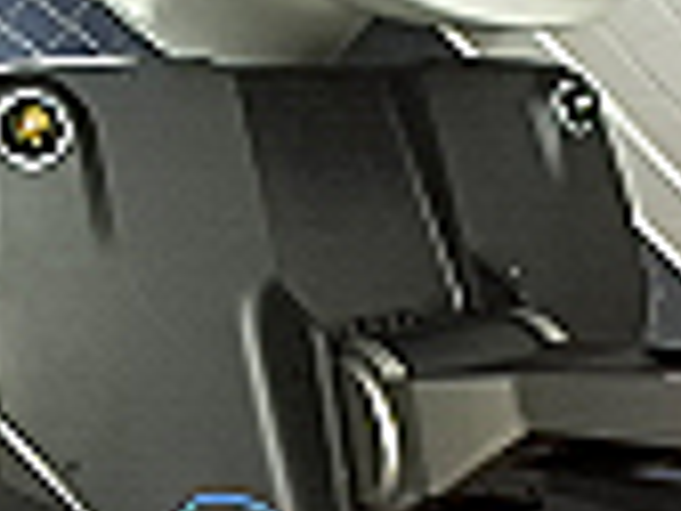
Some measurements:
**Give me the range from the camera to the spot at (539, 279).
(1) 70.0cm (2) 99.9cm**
1

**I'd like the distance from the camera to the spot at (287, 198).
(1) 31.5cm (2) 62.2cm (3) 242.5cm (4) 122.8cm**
2

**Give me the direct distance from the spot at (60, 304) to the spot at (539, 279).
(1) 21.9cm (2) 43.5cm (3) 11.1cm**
2

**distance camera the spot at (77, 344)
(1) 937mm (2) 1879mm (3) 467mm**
3

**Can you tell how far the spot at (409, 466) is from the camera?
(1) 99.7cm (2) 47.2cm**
2

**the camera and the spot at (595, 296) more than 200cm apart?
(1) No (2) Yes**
1

